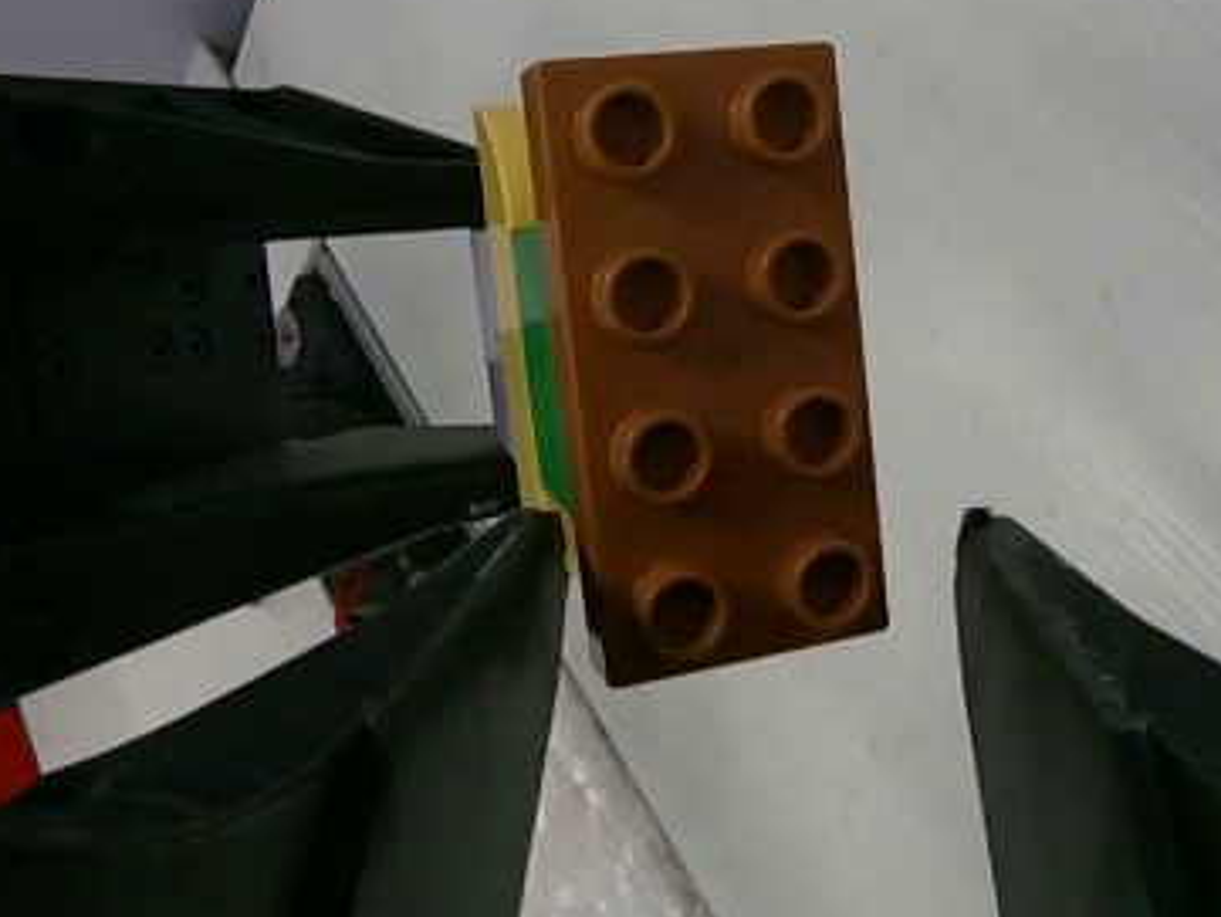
Teleop here, how wide is the orange-brown plate so I can set the jaws in inches? Number only. 1.2
What's the real length of the orange-brown plate, longest dimension in inches? Number only. 2.4
